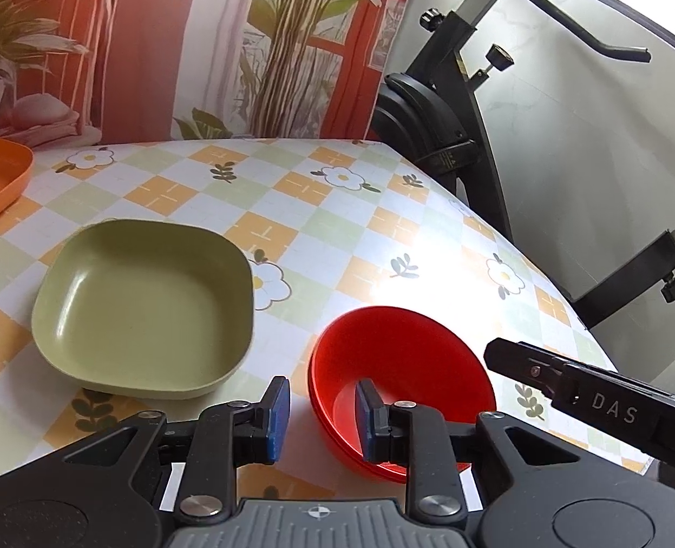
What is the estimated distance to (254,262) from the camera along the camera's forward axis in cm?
34.6

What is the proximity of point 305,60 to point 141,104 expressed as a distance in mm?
284

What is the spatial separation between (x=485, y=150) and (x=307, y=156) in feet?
1.335

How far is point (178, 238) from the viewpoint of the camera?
299 mm

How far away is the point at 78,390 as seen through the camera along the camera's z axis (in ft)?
0.683

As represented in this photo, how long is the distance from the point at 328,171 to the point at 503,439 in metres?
0.469

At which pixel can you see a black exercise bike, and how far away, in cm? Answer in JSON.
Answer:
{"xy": [463, 86], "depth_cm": 73.5}

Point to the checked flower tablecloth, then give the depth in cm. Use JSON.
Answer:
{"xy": [327, 206], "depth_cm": 44.6}

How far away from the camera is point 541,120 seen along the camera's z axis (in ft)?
2.939

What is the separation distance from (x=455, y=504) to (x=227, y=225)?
0.347 meters

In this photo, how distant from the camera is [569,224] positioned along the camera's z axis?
91.5 centimetres

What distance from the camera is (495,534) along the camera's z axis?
0.050 metres

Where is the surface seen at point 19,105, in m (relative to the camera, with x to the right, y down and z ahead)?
(-0.432, -0.239, 0.393)

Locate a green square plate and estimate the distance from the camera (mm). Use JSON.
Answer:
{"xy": [144, 309], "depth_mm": 267}

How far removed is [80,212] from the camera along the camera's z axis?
0.320 m

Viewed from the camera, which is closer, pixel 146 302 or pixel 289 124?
pixel 146 302

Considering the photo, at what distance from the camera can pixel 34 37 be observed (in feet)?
1.113

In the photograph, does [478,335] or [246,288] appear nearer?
[246,288]

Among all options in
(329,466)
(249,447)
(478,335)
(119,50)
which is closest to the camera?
(249,447)

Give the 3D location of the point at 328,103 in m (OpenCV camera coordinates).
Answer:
(-0.014, -0.320, 0.714)
